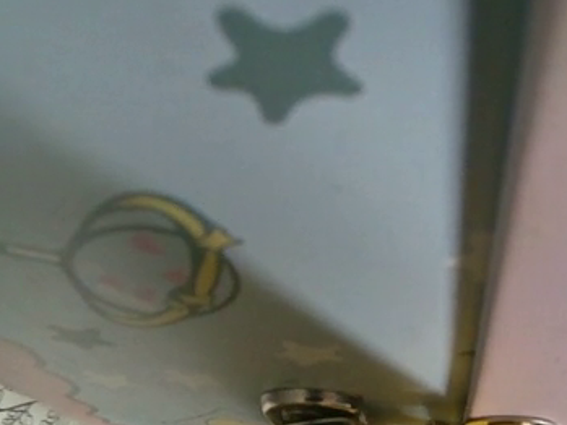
### Say the depth of point [353, 357]. In centimeters, please.
6.8 centimeters

### Say the depth of point [330, 424]. In centimeters, please.
7.5 centimeters

### Say the depth of point [392, 90]. In centimeters, please.
4.0 centimeters

### Say the depth of point [52, 216]. In centimeters, please.
5.3 centimeters

### Say the depth of point [234, 406]. In centimeters, please.
8.4 centimeters

